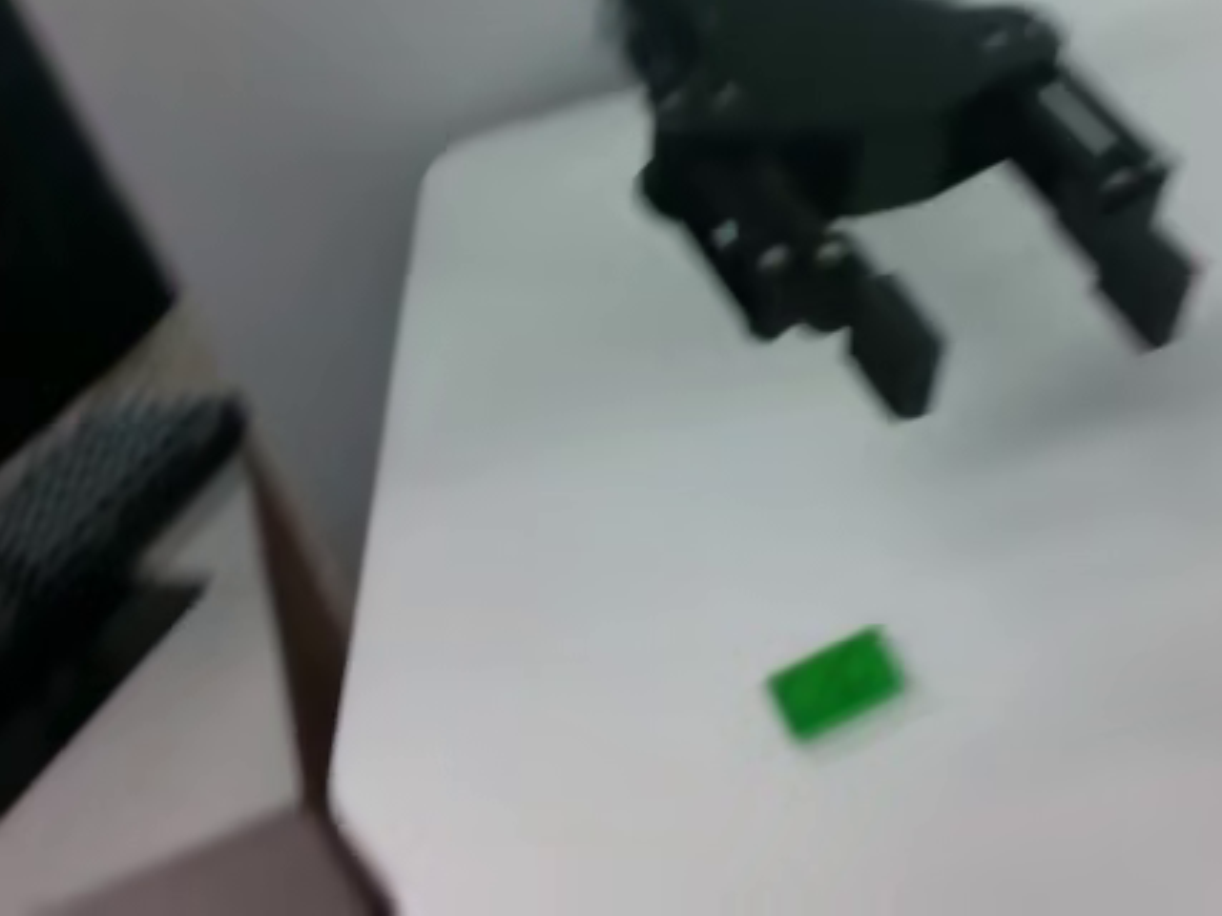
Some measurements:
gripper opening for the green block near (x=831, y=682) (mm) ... 18
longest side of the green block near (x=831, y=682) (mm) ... 32
